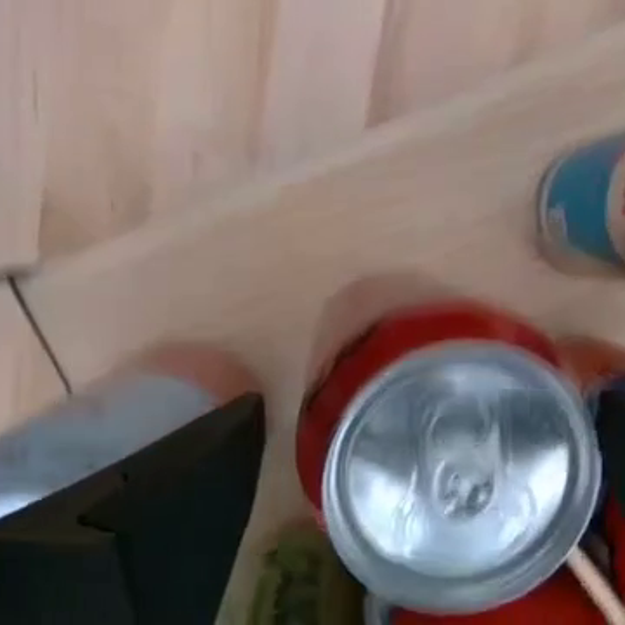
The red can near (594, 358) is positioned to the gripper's right.
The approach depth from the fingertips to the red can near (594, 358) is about 9.6 centimeters.
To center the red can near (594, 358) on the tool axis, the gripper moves 6.8 centimeters to the right and 3.3 centimeters down.
